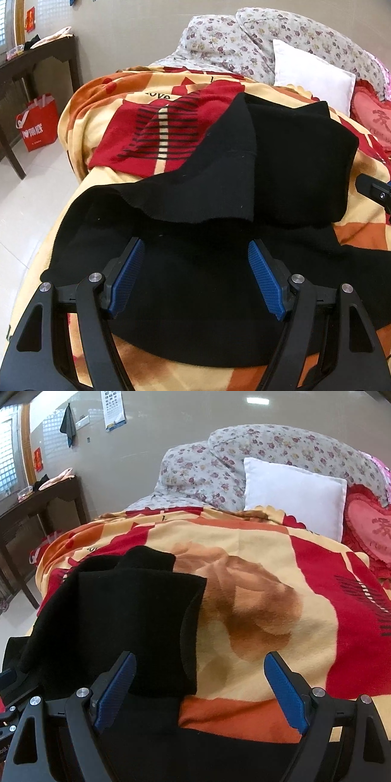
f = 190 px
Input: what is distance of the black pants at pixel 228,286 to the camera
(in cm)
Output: 13.6
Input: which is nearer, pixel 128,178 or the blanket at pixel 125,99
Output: pixel 128,178
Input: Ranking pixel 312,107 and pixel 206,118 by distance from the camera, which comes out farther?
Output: pixel 206,118
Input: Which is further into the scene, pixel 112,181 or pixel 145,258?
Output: pixel 112,181
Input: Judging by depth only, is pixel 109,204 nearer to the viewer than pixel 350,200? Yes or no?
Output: Yes.
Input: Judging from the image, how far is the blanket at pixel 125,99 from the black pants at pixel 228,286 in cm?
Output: 35.9
